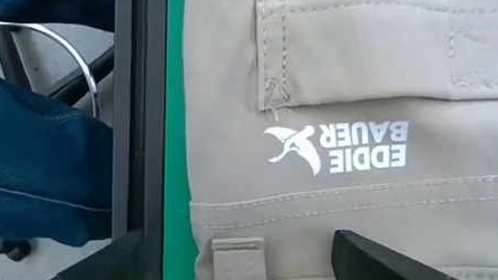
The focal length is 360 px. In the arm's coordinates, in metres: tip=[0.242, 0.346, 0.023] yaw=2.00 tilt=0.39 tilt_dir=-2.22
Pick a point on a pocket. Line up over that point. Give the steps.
Pocket: at (358, 42)
Where the gripper would land: (247, 247)
Offset right in the picture ≈ 0.033 m
Offset up in the picture ≈ 0.063 m
Picture right, in the arm's axes = (cos(yaw), sin(yaw)) = (cos(2.00), sin(2.00)) = (-0.416, 0.909)
Picture up, in the arm's axes = (-sin(yaw), cos(yaw)) = (-0.909, -0.416)
Move = offset right * picture right + offset up * picture up = 0.033 * (-0.416, 0.909) + 0.063 * (-0.909, -0.416) = (-0.071, 0.004) m
Goal = tip + move = (0.242, 0.346) + (-0.071, 0.004) = (0.171, 0.350) m
Distance to move = sqrt((-0.071)^2 + 0.004^2) = 0.071 m
Lined up before the move (within 0.02 m)? 0.071 >= 0.02, so no
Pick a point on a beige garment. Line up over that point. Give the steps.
Beige garment: at (378, 102)
Where the gripper would land: (247, 247)
Offset right in the picture ≈ 0.040 m
Offset up in the picture ≈ 0.046 m
Picture right, in the arm's axes = (cos(yaw), sin(yaw)) = (cos(2.00), sin(2.00)) = (-0.416, 0.909)
Picture up, in the arm's axes = (-sin(yaw), cos(yaw)) = (-0.909, -0.416)
Move = offset right * picture right + offset up * picture up = 0.040 * (-0.416, 0.909) + 0.046 * (-0.909, -0.416) = (-0.058, 0.017) m
Goal = tip + move = (0.242, 0.346) + (-0.058, 0.017) = (0.184, 0.363) m
Distance to move = sqrt((-0.058)^2 + 0.017^2) = 0.060 m
Lined up before the move (within 0.02 m)? 0.060 >= 0.02, so no
